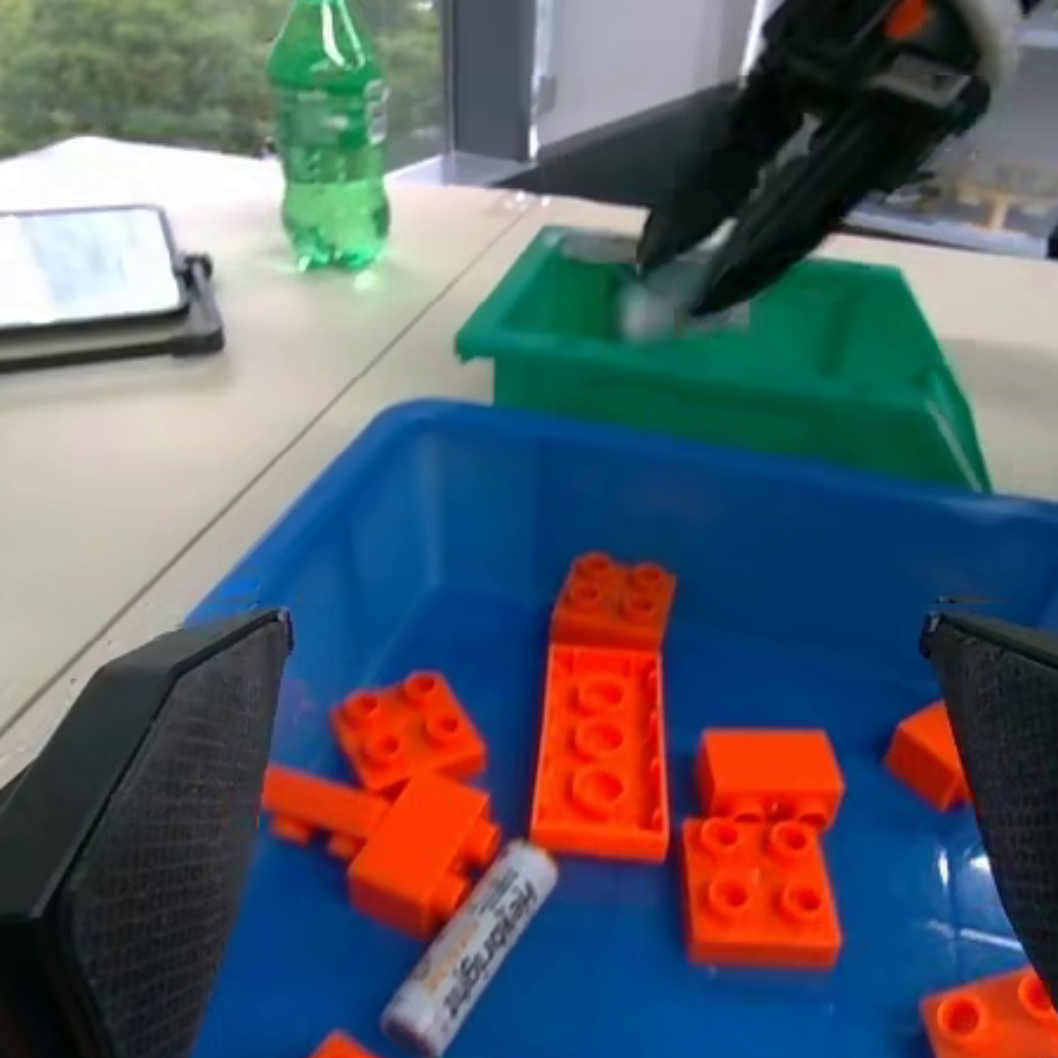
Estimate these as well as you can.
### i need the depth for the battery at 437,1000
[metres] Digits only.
0.175

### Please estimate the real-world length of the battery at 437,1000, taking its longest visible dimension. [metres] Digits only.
0.047

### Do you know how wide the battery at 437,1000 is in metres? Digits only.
0.013

